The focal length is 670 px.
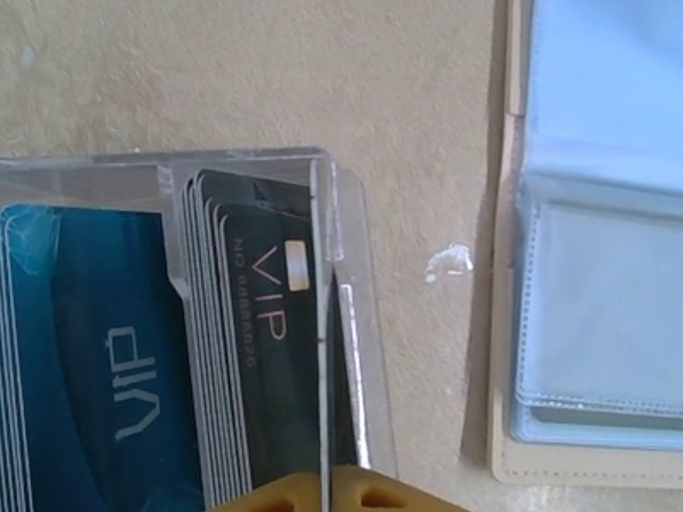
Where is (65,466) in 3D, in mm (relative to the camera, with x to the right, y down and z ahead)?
(-47, 36, 111)

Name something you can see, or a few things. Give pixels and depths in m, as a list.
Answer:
- card holder (673, 312): 0.193 m

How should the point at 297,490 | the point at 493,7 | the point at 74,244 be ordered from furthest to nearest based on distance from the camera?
the point at 493,7
the point at 74,244
the point at 297,490

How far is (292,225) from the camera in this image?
13.3cm

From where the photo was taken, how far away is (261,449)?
0.122 meters

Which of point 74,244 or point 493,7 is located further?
point 493,7

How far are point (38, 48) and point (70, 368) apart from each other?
96 millimetres

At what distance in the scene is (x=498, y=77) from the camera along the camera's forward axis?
7.67 inches

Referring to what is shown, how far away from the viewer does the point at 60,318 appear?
0.113 m

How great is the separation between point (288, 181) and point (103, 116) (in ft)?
0.215

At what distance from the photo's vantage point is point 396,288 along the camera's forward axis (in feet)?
0.603

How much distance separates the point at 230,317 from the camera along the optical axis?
0.122m

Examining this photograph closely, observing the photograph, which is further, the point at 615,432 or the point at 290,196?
the point at 615,432

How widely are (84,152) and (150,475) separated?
0.286 feet

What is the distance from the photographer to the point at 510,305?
190mm

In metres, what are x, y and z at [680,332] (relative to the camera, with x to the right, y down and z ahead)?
(0.097, 0.022, 0.193)

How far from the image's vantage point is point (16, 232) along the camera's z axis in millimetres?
108

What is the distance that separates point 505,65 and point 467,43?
13 millimetres
